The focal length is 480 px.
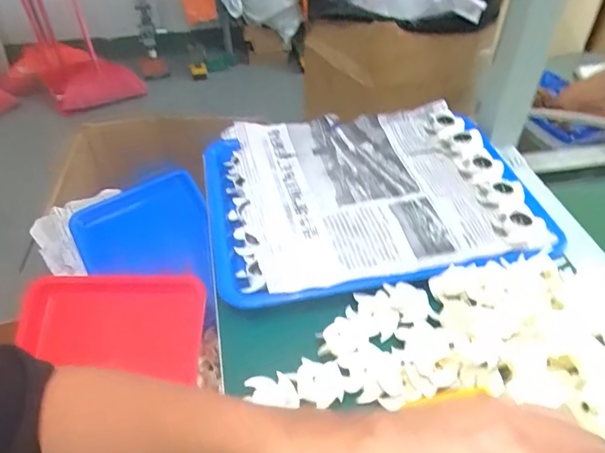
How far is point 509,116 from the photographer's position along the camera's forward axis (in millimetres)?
582

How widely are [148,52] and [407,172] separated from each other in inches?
90.94

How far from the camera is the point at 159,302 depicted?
85.6 centimetres

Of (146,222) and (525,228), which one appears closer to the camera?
(525,228)

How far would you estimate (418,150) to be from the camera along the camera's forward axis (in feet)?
1.886

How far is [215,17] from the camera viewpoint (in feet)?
7.555

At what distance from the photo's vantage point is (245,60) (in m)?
2.791

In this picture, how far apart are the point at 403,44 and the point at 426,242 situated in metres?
1.088

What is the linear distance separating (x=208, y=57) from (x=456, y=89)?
1508 mm

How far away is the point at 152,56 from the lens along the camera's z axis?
8.270ft

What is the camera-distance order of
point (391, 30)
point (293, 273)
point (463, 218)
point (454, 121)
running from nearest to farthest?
1. point (293, 273)
2. point (463, 218)
3. point (454, 121)
4. point (391, 30)

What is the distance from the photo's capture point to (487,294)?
15.85 inches

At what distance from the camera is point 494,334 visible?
37.7 cm

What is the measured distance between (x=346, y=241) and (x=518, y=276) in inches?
6.17

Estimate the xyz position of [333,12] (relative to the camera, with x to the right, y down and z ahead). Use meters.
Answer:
(0.095, -0.662, 1.488)

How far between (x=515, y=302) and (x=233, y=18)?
2.099 metres

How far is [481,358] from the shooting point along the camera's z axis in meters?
0.366

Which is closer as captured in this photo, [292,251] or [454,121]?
[292,251]

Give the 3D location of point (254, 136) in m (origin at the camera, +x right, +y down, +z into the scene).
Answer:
(-0.056, -0.106, 0.568)

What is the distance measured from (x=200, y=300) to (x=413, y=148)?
47.0 cm

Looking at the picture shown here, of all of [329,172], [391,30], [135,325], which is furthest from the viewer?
[391,30]

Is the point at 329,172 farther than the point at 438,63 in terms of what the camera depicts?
No

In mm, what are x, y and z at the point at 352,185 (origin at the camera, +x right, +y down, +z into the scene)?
(54, -44, 522)
